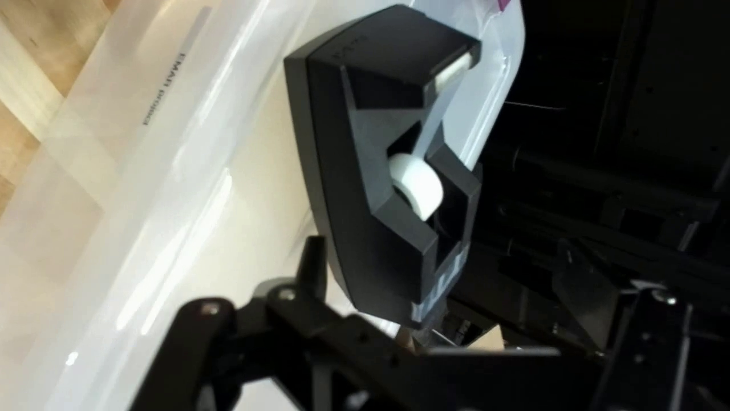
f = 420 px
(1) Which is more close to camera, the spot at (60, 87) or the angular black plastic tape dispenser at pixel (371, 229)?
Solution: The angular black plastic tape dispenser at pixel (371, 229).
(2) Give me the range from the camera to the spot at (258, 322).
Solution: ~11.0cm.
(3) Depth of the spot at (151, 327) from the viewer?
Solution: ~16.8cm.
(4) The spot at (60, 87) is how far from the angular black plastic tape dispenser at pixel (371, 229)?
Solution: ~20.8cm.
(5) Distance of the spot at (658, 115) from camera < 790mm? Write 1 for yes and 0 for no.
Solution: 1
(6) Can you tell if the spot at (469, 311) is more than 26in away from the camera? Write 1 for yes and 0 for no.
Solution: 1
